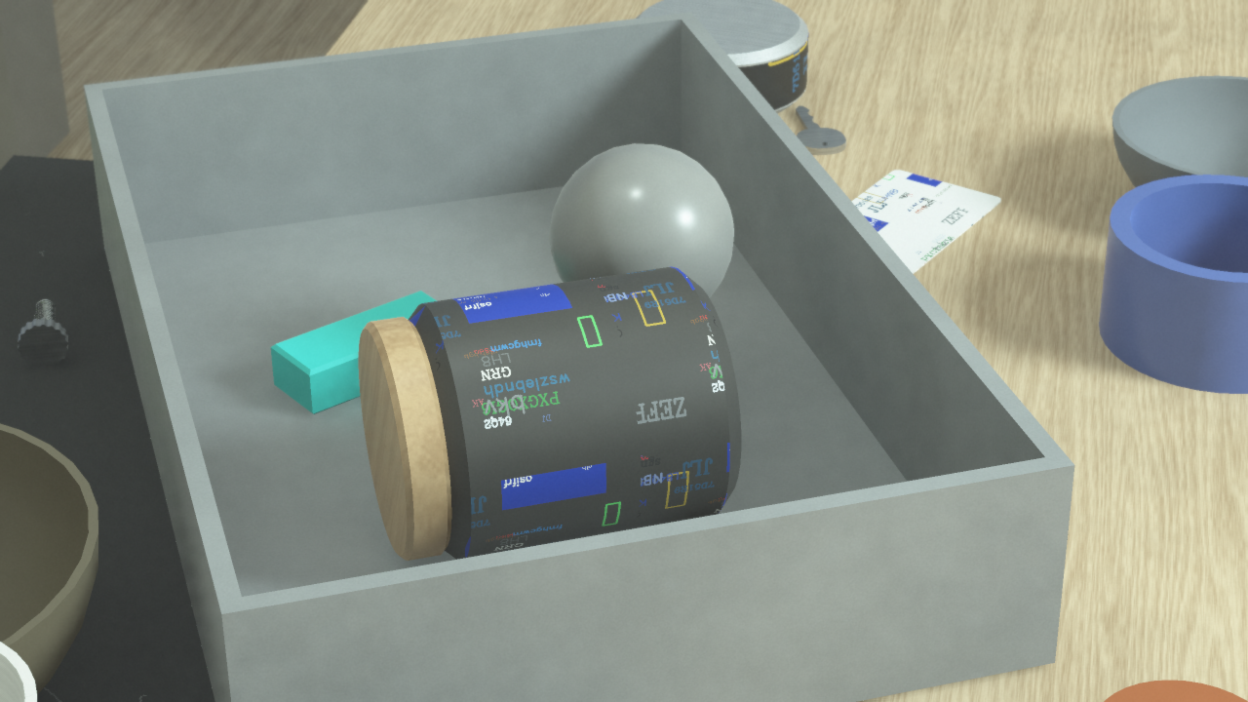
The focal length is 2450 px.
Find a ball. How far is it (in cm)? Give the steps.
Location: (642, 217)
Opposite edges: (553, 207), (732, 225)
Span in the image = √((732 - 553)² + (225 - 207)²) = 180 px
Real span ≈ 6.4 cm
Distance from the camera = focal length · real span / span in the image = 2450 · 6.4 / 180 = 87.1 cm
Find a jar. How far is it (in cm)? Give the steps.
Location: (549, 413)
Opposite edges: (367, 443), (735, 382)
Span in the image = √((735 - 367)² + (443 - 382)²) = 373 px
Real span ≈ 12.9 cm
Distance from the camera = focal length · real span / span in the image = 2450 · 12.9 / 373 = 84.7 cm
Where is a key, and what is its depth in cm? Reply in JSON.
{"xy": [819, 136], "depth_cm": 112.4}
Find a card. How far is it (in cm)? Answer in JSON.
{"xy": [921, 214], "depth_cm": 106.0}
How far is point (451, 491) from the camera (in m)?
0.783
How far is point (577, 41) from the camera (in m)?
1.045
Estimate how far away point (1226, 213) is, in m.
0.984
